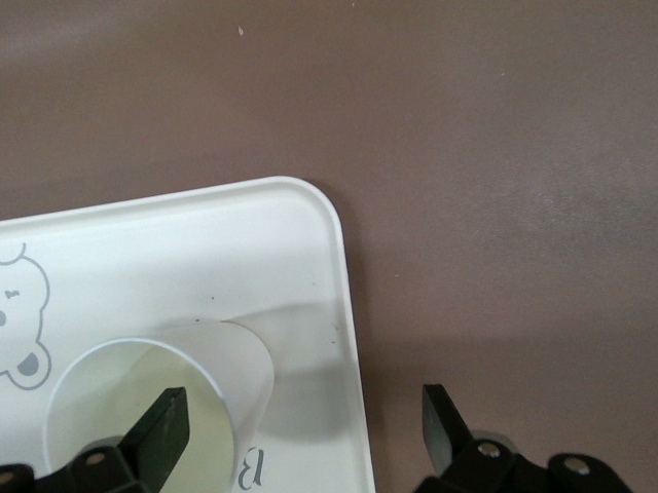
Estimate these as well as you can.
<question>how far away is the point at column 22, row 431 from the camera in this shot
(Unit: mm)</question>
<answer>245 mm</answer>
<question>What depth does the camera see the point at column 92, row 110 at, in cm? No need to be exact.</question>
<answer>24 cm</answer>
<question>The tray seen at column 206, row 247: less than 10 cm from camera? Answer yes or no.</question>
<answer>no</answer>
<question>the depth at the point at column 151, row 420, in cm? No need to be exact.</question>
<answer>12 cm</answer>
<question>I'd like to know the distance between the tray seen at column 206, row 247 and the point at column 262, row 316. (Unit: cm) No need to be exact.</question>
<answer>5 cm</answer>
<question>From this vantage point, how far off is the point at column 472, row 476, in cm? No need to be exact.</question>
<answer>9 cm</answer>
